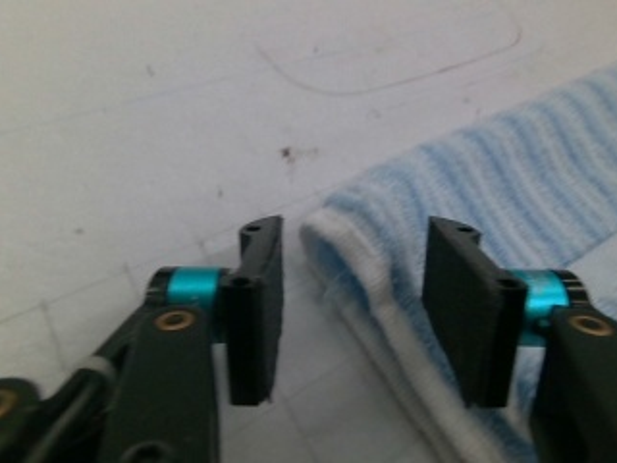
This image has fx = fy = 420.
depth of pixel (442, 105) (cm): 17
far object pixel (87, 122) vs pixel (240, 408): pixel (87, 122)
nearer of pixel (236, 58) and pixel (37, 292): pixel (37, 292)
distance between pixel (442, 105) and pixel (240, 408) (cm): 14
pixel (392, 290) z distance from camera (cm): 10
